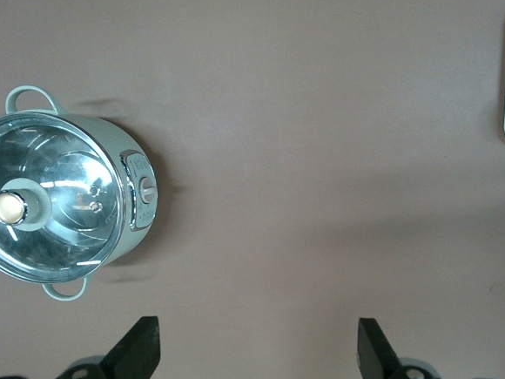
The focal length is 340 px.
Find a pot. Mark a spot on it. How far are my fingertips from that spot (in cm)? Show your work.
Where the fingertips would meet: pixel (258, 336), depth ≈ 16.4 cm
Pot: pixel (78, 183), depth ≈ 54.3 cm
Ahead = object depth - fingertip depth = 54.3 - 16.4 = 37.9 cm
Right of the fingertips ≈ -31.5 cm
Down from the fingertips ≈ -10.3 cm
Total distance = √(ahead² + right² + down²) = √(37.9² + (-31.5)² + (-10.3)²) = 50.3 cm
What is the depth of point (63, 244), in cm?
54.8
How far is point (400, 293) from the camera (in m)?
0.62
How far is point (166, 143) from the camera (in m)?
0.58
